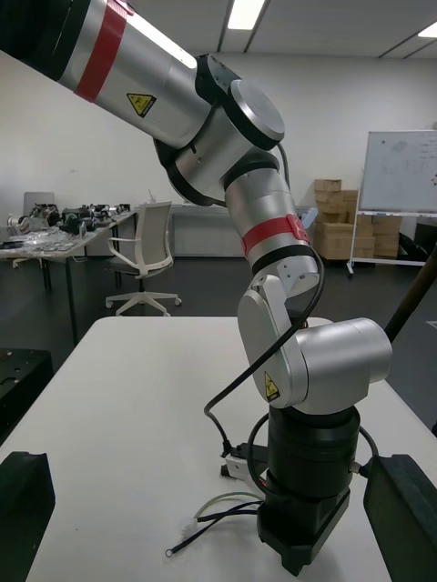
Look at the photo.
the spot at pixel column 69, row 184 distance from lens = 474.9 centimetres
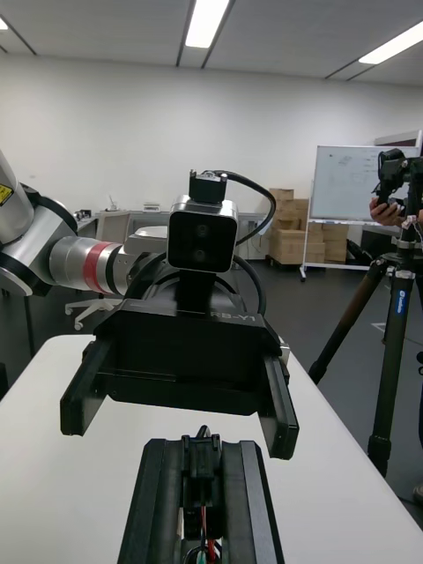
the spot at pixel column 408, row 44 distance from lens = 374.8 centimetres
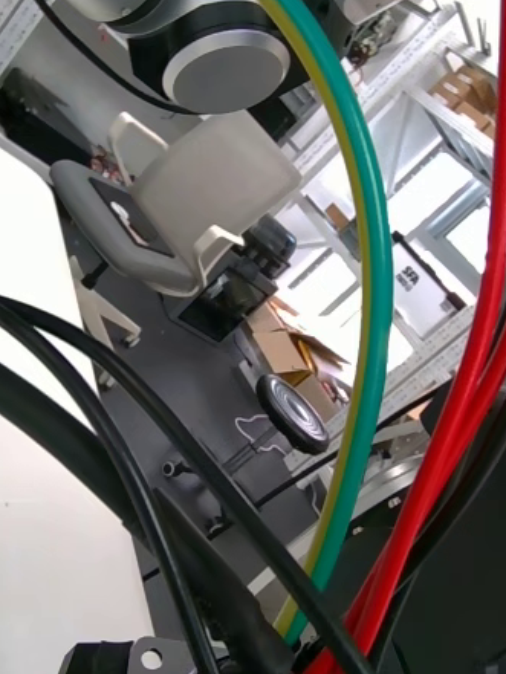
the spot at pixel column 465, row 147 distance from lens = 344.3 centimetres
